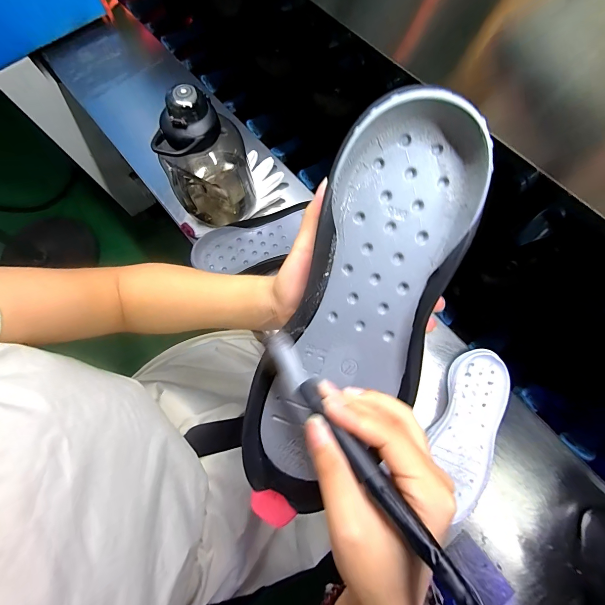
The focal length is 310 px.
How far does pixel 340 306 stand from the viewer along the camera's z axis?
0.783 ft

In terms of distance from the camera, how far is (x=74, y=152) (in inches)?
37.12

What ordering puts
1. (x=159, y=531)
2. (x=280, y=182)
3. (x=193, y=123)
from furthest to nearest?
(x=280, y=182) → (x=193, y=123) → (x=159, y=531)

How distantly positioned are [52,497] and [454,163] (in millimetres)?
295

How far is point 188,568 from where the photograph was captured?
0.912ft

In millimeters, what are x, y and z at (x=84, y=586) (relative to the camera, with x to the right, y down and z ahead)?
(-104, 136, 158)

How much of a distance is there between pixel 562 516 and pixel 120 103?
1.103m

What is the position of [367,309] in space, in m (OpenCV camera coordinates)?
(0.050, 0.004, 0.234)

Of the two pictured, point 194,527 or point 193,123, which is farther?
point 193,123

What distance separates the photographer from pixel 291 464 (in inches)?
10.26

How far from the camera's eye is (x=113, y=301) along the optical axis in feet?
0.935

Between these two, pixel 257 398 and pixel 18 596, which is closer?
pixel 18 596

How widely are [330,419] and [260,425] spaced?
10.1 centimetres

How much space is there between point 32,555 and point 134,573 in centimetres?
7.7

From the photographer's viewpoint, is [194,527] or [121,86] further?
[121,86]

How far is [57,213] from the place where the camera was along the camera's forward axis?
1269 millimetres

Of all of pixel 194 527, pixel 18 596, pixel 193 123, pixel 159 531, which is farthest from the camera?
pixel 193 123

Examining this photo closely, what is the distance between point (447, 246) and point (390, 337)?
76mm

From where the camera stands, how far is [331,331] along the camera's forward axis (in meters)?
0.246

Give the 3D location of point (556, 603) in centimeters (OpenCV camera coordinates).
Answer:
(31.2, 36.6, 39.9)

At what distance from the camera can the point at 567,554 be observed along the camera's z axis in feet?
1.358

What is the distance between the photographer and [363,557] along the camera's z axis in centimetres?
15.7

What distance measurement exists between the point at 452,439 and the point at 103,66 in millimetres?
1039
